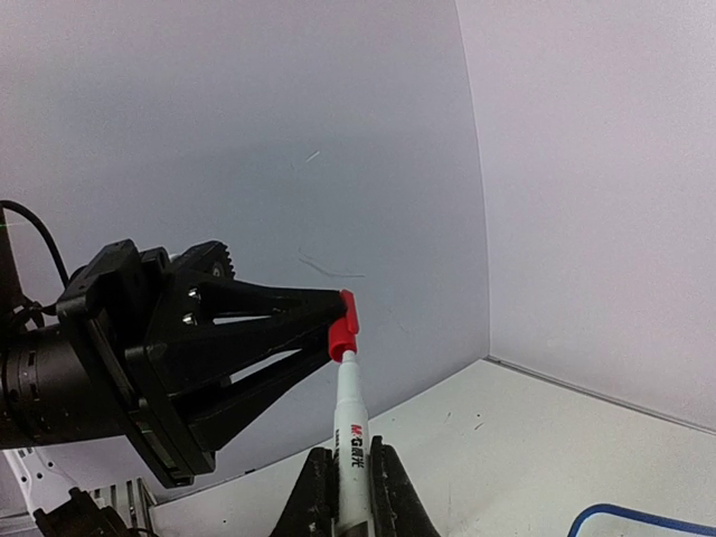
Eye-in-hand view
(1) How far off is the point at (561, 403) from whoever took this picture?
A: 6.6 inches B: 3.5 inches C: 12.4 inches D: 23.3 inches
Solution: D
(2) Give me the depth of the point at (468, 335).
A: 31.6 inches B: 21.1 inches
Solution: A
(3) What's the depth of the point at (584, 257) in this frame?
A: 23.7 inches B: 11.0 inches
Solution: A
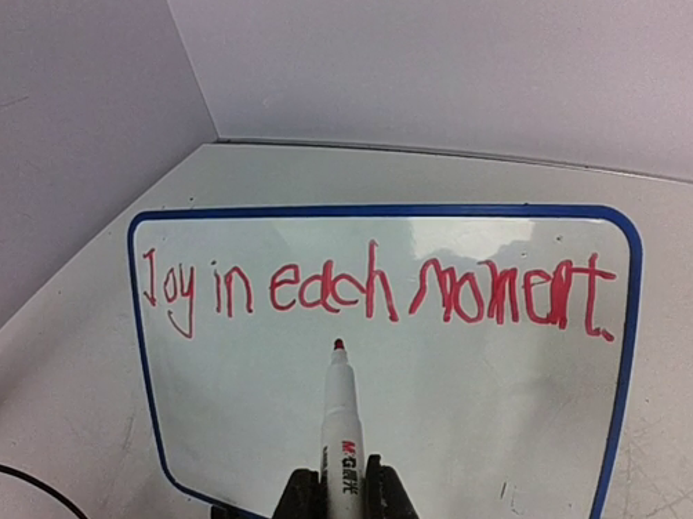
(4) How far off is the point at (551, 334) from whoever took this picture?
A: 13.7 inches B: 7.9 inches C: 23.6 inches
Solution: B
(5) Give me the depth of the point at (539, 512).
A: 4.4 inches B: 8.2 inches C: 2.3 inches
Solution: B
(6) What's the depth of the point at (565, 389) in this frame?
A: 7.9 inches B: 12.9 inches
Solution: A
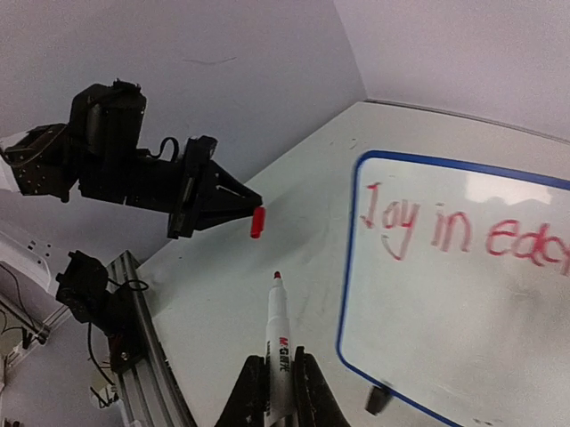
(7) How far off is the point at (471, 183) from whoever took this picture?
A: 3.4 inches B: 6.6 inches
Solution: B
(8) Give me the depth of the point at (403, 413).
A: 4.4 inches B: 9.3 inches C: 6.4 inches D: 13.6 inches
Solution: B
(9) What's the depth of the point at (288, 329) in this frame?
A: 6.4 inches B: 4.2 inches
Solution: B
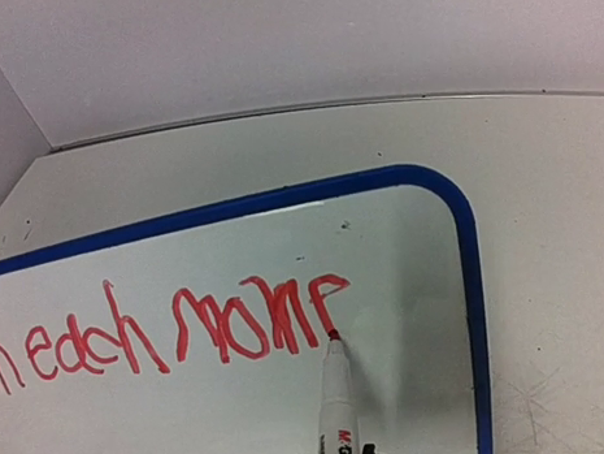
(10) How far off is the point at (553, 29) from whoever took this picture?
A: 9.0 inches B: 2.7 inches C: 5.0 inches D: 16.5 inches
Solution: D
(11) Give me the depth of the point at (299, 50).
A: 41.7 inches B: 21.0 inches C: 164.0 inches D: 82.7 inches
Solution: B
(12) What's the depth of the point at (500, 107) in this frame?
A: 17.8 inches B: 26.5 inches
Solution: A
